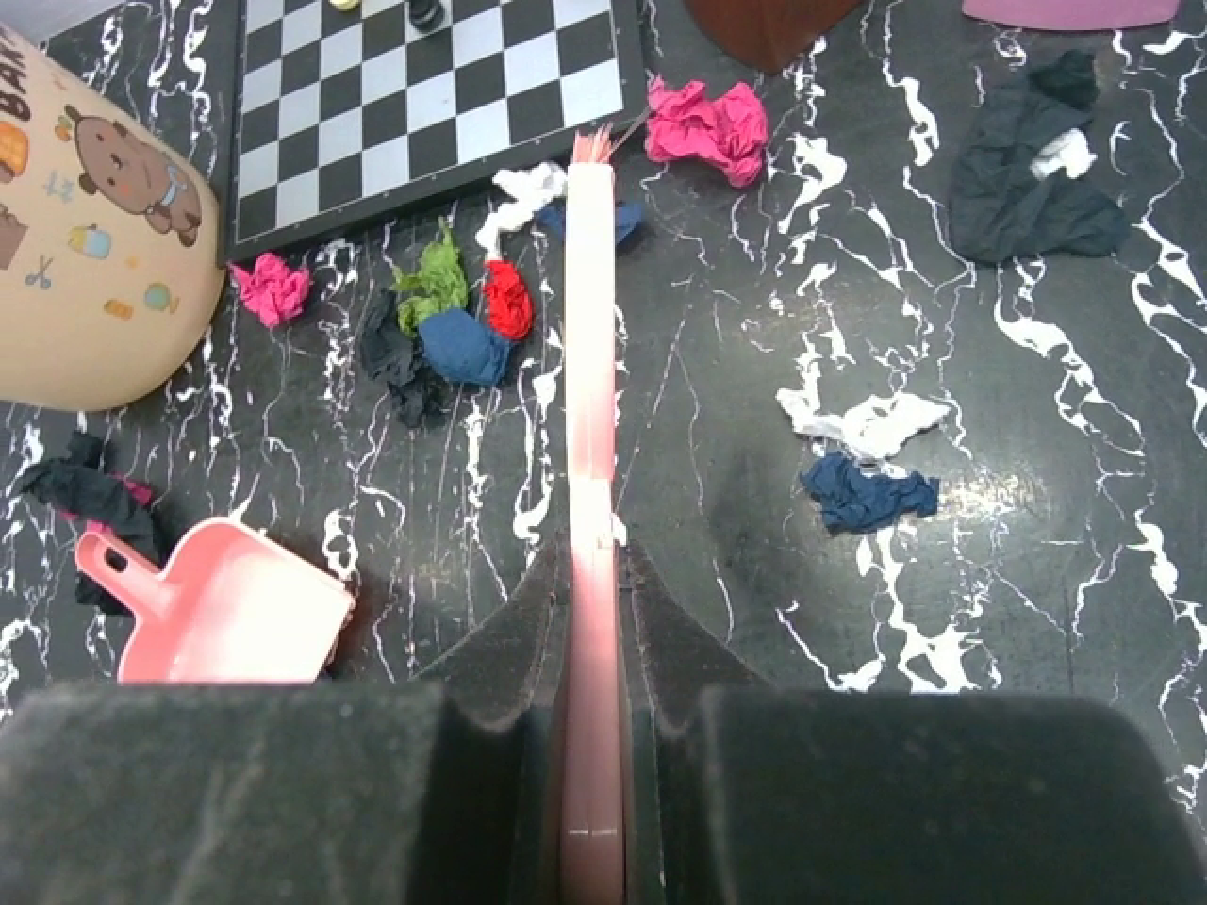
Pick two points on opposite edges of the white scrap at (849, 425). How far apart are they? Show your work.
Actual span ≈ 6.2 cm
Edges: (792, 423), (929, 428)
Span in pixels = √((929 - 792)² + (428 - 423)²) = 137 px
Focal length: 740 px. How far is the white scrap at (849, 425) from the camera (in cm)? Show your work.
Distance from the camera = focal length × actual span / span in pixels = 740 × 6.2 / 137 = 33.5 cm
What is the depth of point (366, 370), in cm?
43.9
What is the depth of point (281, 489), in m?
0.47
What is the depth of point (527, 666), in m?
0.08
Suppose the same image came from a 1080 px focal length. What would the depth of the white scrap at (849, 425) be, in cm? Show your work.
Distance from the camera = focal length × actual span / span in pixels = 1080 × 6.2 / 137 = 48.9 cm
